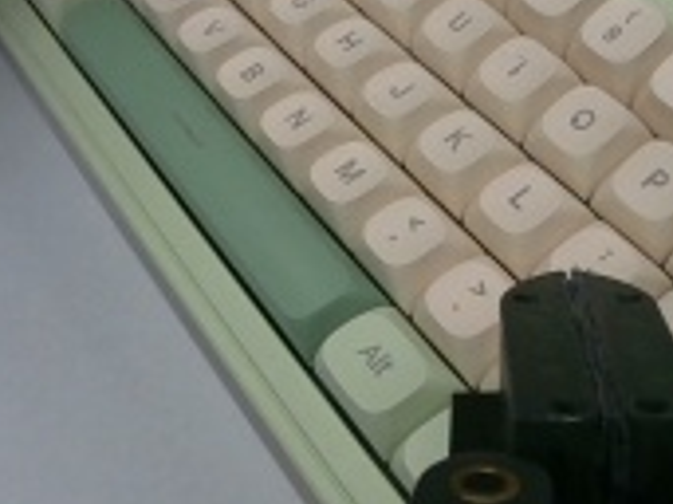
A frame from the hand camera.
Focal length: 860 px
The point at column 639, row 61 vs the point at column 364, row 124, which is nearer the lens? The point at column 639, row 61
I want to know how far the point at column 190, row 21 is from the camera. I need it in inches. 7.9 inches
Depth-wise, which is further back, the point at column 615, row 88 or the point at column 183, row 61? The point at column 183, row 61
